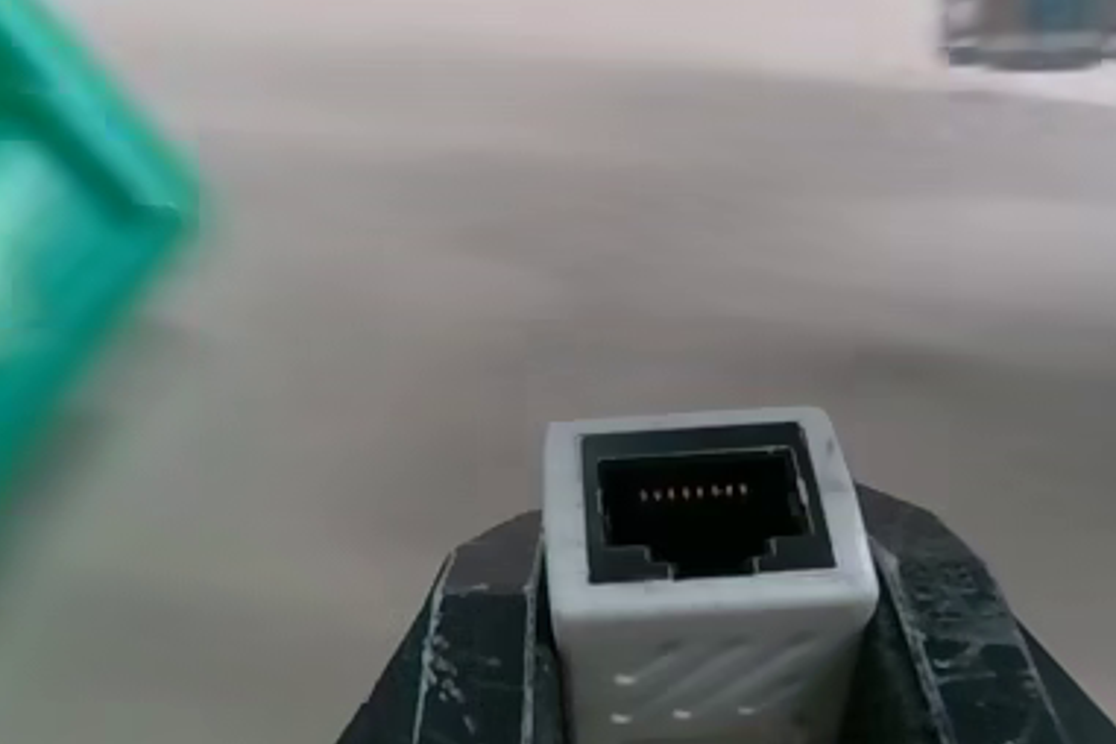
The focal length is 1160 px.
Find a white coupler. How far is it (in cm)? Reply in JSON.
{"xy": [707, 616], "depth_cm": 7.3}
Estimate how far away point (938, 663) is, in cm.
6.9
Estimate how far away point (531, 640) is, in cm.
7.2
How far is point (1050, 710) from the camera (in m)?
0.065
